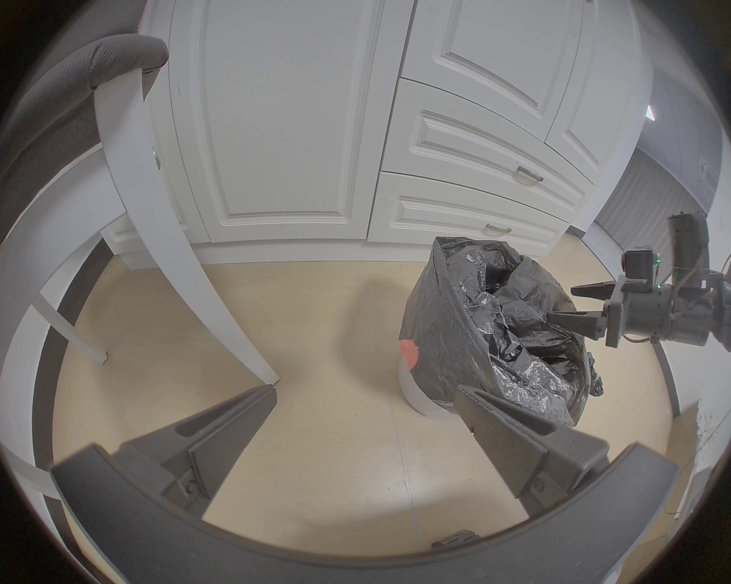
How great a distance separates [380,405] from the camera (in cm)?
33.5

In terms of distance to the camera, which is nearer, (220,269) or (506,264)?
(506,264)

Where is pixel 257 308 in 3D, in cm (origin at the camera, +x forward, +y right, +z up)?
(42.3, -25.0, -3.6)

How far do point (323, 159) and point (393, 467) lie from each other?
1.871 feet

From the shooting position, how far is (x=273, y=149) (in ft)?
0.96

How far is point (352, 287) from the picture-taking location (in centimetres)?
50.3

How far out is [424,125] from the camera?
0.29m

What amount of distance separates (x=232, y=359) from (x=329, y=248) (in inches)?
13.90

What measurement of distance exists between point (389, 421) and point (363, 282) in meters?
0.33

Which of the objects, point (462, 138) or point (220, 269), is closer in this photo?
point (462, 138)

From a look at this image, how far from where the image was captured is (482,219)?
1.576 feet

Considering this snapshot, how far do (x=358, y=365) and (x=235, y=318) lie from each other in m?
0.29

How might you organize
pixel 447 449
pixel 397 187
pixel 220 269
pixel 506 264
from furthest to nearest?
pixel 220 269, pixel 397 187, pixel 447 449, pixel 506 264

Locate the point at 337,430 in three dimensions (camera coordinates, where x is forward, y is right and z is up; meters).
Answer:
(0.297, -0.048, -0.240)

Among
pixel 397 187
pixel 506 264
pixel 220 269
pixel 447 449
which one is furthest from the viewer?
pixel 220 269

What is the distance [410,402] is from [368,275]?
13.06 inches

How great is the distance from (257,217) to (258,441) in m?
0.45

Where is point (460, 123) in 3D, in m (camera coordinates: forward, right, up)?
(0.288, 0.186, 0.333)

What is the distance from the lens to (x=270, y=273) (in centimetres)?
49.3

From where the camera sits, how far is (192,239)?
39.1cm

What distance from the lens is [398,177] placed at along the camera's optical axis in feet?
1.23

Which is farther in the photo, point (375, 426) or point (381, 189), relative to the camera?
point (381, 189)

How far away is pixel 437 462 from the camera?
0.900 ft
